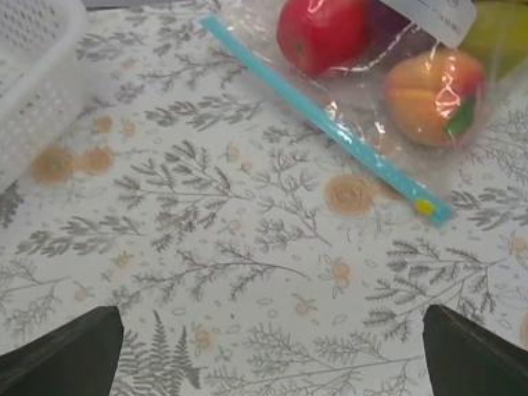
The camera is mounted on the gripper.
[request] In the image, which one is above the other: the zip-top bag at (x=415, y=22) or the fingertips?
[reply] The zip-top bag at (x=415, y=22).
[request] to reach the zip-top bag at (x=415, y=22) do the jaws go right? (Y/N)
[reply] Y.
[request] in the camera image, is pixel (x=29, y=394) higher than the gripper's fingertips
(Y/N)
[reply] N.
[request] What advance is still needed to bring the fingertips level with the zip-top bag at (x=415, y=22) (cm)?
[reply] 30.4 cm.
